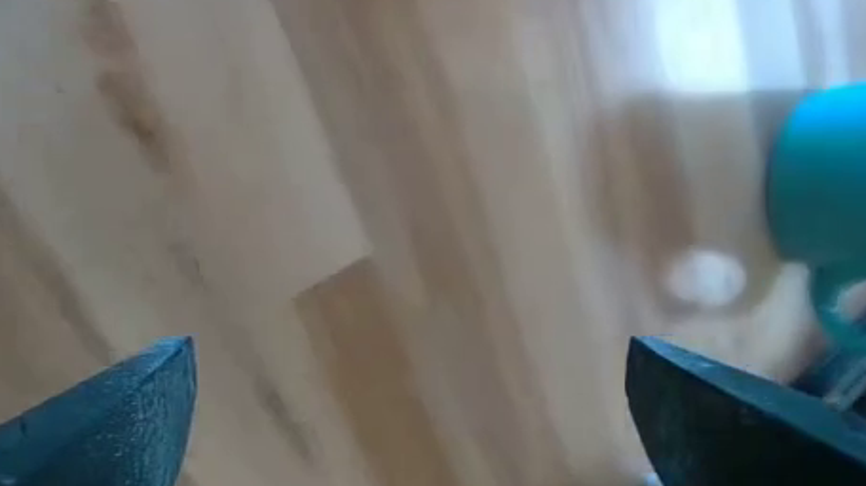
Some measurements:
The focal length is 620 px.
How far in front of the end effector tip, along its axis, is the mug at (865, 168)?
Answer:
Projected onto the approach axis, the distance from the fingertips to the mug at (865, 168) comes to 17.8 cm.
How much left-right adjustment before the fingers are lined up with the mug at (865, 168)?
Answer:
The sideways correction needed to align the end effector with the mug at (865, 168) is 21.9 cm right.
